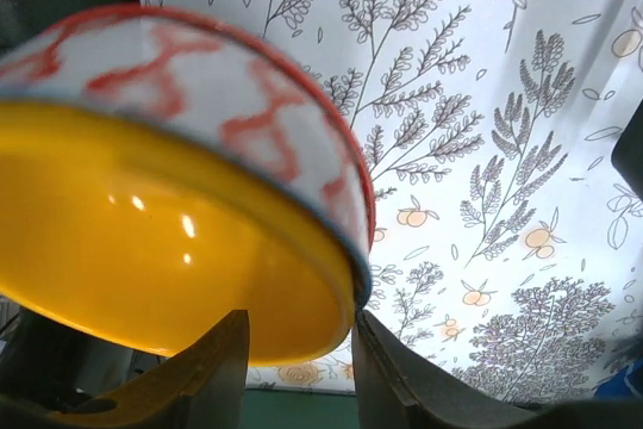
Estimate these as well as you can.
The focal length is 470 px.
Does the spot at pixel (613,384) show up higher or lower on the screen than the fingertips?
Lower
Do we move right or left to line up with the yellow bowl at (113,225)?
Left
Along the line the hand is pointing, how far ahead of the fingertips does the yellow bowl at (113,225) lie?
35 mm
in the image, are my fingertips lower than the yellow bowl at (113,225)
Yes
